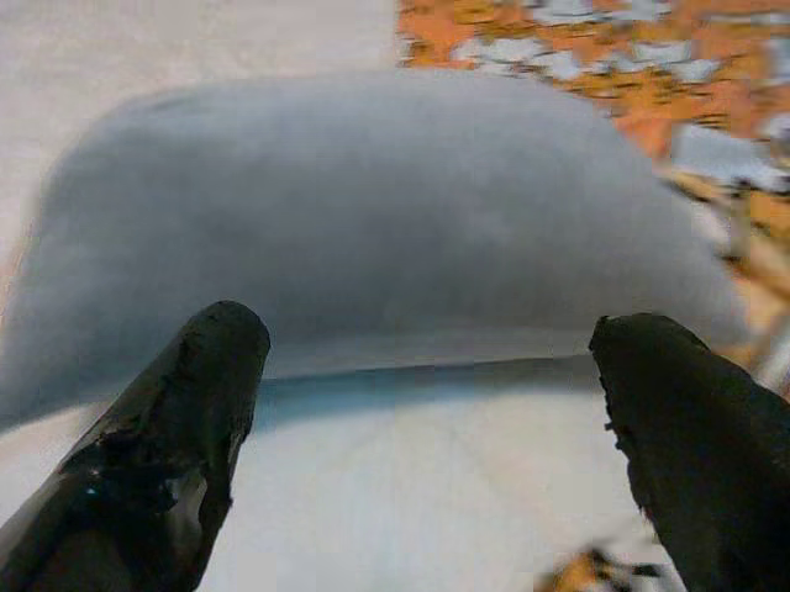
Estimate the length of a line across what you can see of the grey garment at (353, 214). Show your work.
Physical size: about 15.3 cm
Edges: (338, 76), (371, 367)
Apparent size = sqrt((371 - 338)^2 + (367 - 76)^2) = 293 px
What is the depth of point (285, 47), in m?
0.693
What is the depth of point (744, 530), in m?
0.060
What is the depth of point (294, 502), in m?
0.269
